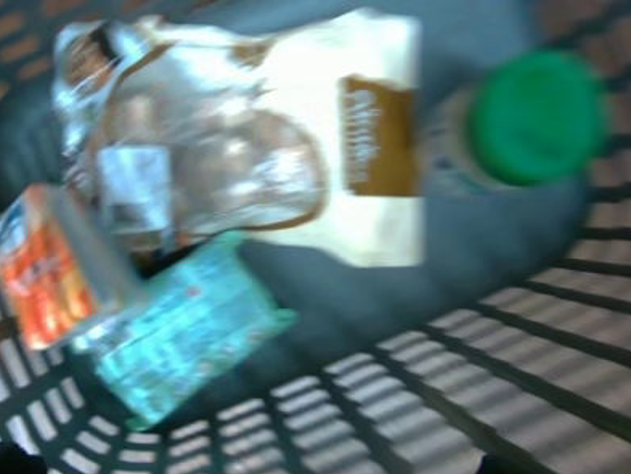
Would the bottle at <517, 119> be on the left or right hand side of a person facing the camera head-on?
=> left
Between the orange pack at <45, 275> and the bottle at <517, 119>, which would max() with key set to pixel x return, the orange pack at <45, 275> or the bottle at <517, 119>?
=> the bottle
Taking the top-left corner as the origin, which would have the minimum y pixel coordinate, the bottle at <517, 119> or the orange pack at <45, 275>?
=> the bottle
